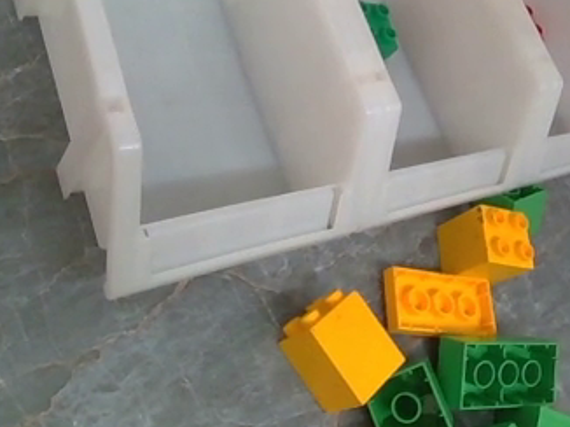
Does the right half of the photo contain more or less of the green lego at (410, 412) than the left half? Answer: more
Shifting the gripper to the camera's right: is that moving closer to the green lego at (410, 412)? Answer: yes
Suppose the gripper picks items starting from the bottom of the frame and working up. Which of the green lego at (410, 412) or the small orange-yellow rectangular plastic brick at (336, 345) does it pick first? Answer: the green lego
